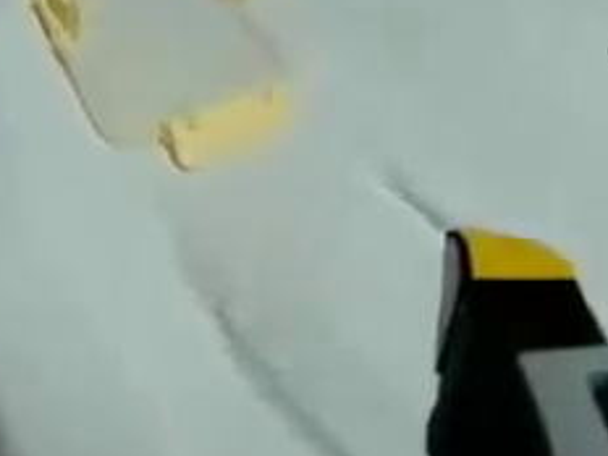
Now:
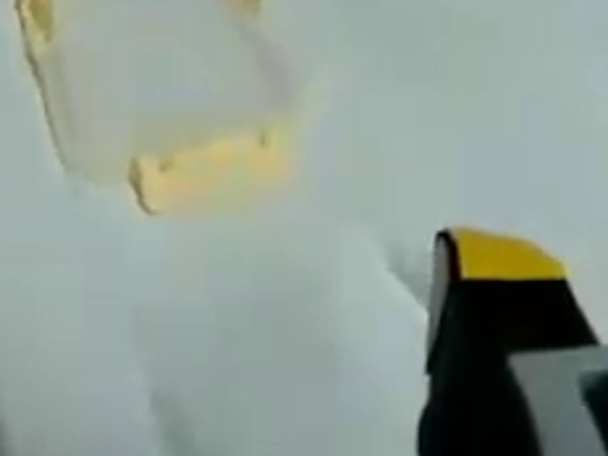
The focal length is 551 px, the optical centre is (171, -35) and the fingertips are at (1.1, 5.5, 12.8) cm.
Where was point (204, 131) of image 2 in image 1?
[218, 97]
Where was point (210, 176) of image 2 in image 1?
[231, 132]
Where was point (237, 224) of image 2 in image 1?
[257, 168]
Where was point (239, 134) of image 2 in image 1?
[248, 96]
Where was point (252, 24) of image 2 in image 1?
[243, 11]
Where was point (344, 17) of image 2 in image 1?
out of view
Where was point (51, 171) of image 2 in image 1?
[89, 142]
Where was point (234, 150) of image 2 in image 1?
[246, 108]
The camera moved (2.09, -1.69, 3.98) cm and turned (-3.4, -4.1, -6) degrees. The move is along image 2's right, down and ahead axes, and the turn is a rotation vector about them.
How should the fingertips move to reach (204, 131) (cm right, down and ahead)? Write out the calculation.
Match in image 1: (218, 97)
Lens distortion: small
Without the rotation = (218, 97) rotated by (3.4, 4.1, 6) degrees = (245, 70)
Parallax in y = 70 − 131 = -61 px
Pixels from centre = 70 − (-35) = 105 px
Depth = (focal length × move down − pixels from centre × move ahead) / parallax = (551 × (-1.69) − 105 × 3.98) / (-61) = (-931.19 − 417.9) / (-61) = -1349.09 / (-61) = 22.1 cm
Right of the camera ≈ 1.4 cm
Down from the camera ≈ 6.9 cm
Offset = (right, down, depth) − fingertips = (1.4, 6.9, 22.1) − (1.1, 5.5, 12.8) = (0.3, 1.4, 9.3) cm
Between the fingers? no
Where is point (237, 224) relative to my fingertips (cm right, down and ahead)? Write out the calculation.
Match in image 1: (257, 168)
Lens distortion: too large to triangulate
Estimated depth ≈ 18.9 cm
Right of the camera ≈ 2.5 cm
Down from the camera ≈ 9.7 cm
Offset = (right, down, depth) − fingertips = (2.5, 9.7, 18.9) − (1.1, 5.5, 12.8) = (1.4, 4.2, 6.1) cm
Between the fingers? no
